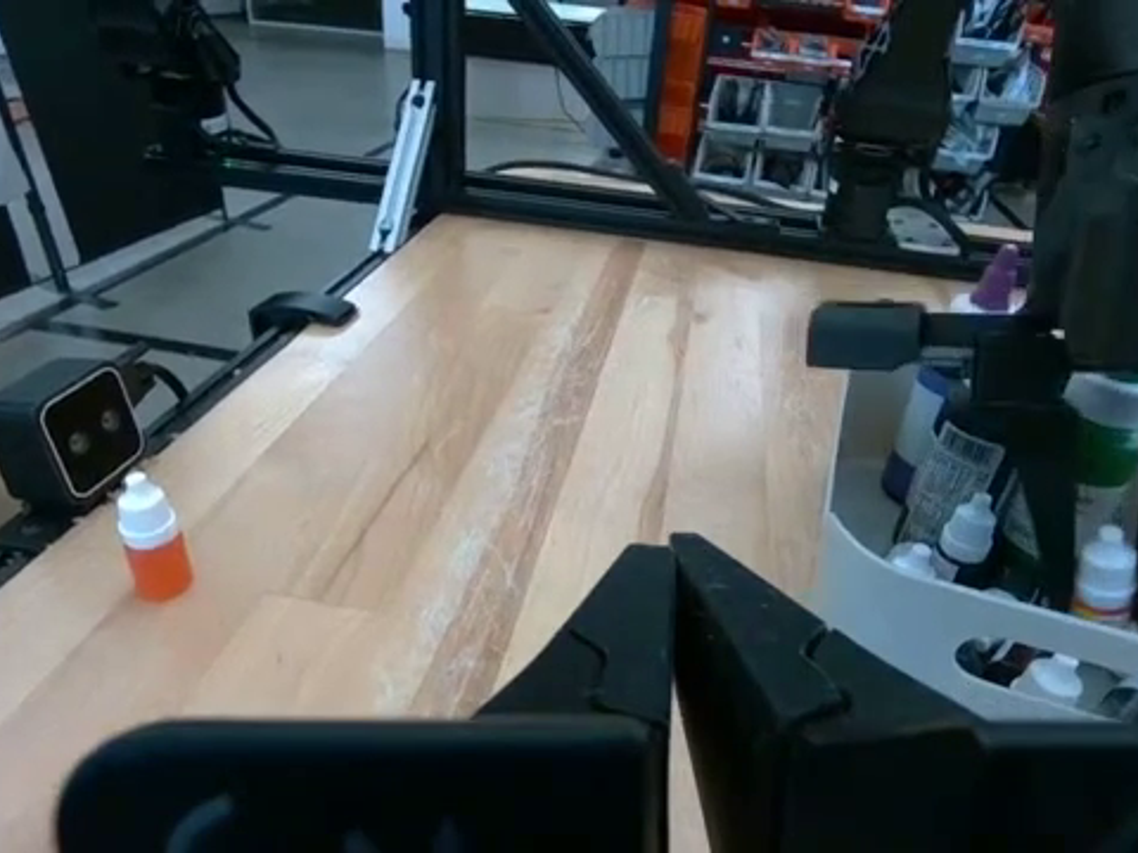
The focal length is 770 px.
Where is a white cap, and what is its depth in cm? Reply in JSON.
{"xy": [145, 512], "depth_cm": 25.7}
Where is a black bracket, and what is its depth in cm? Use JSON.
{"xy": [288, 311], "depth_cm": 47.6}
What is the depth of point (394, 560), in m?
0.305
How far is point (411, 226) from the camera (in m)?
0.640
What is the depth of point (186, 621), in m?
0.269
